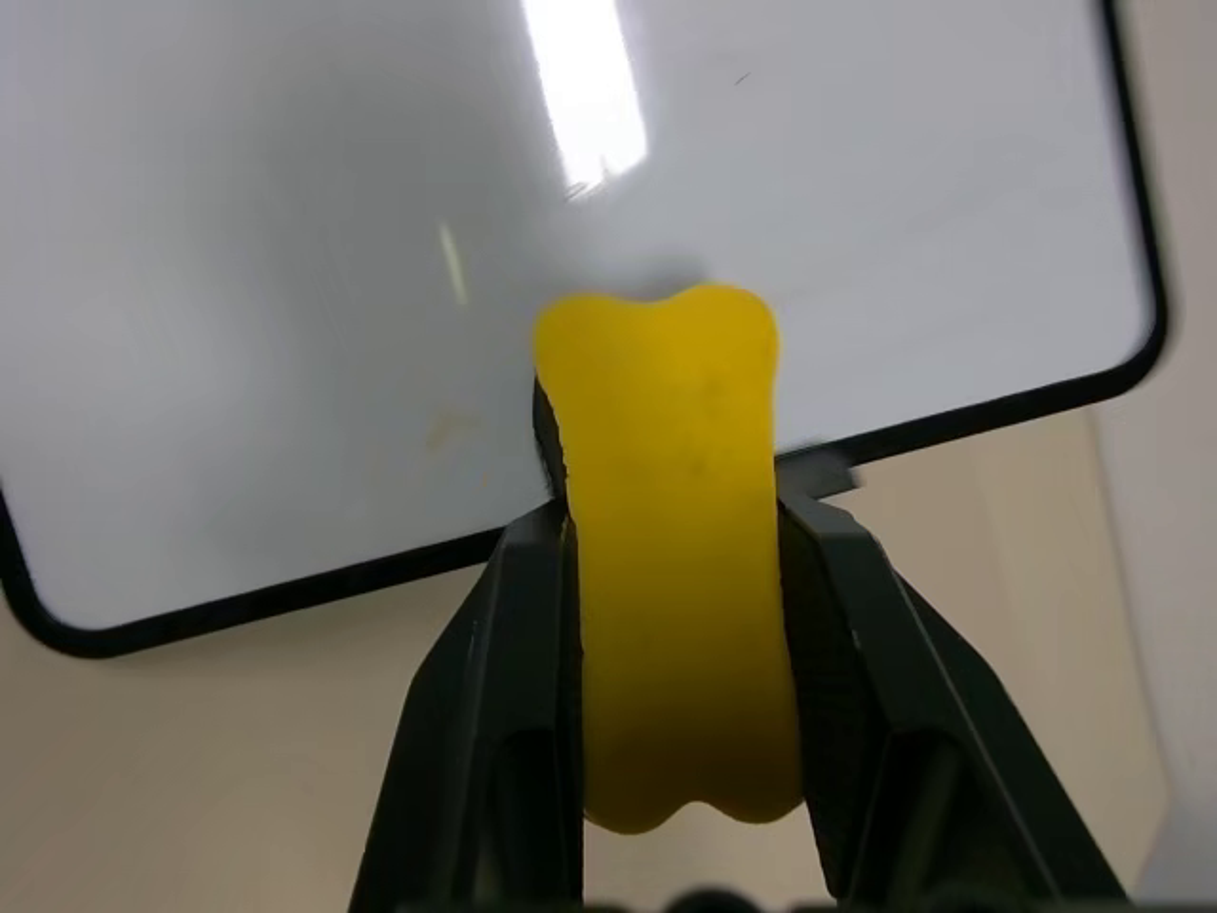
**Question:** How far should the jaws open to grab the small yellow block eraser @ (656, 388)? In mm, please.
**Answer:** 22

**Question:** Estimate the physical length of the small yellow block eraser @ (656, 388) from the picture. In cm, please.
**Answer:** 5.6

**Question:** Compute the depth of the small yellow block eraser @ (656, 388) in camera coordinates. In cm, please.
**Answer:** 8.7

